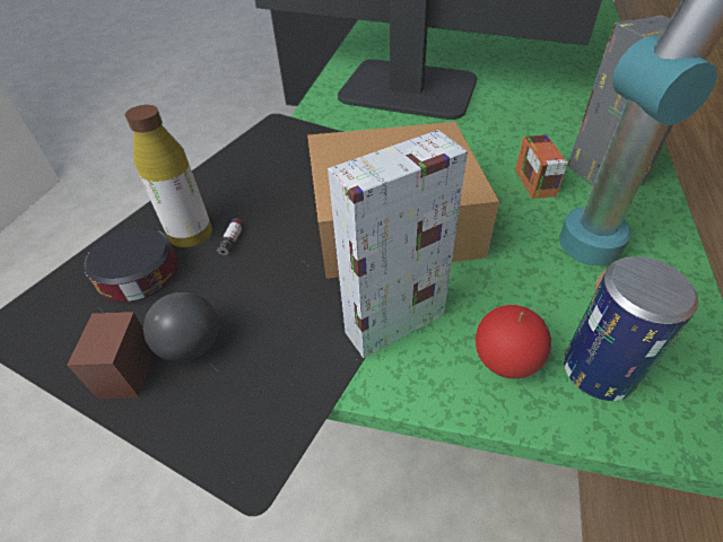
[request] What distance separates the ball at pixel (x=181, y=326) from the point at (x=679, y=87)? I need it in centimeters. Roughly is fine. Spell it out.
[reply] Forty-six centimetres
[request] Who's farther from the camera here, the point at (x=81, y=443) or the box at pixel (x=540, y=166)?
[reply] The point at (x=81, y=443)
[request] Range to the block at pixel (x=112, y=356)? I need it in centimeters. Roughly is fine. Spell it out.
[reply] Thirty-nine centimetres
